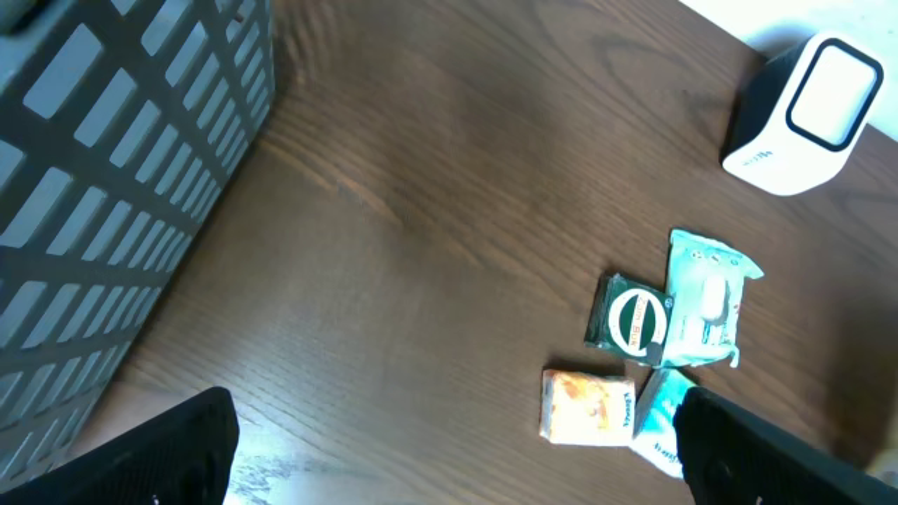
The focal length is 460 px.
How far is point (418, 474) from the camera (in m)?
0.347
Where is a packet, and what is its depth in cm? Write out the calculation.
Pixel: (709, 268)
Edge pixels: (708, 363), (717, 241)
Size in pixels = sqrt((717 - 708)**2 + (363 - 241)**2) = 122 px
True size ~ 11.2 cm
Distance from the camera = focal length * true size / size in pixels = 460 * 11.2 / 122 = 42.2 cm
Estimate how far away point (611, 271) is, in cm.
40.9
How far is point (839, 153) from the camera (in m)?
0.405
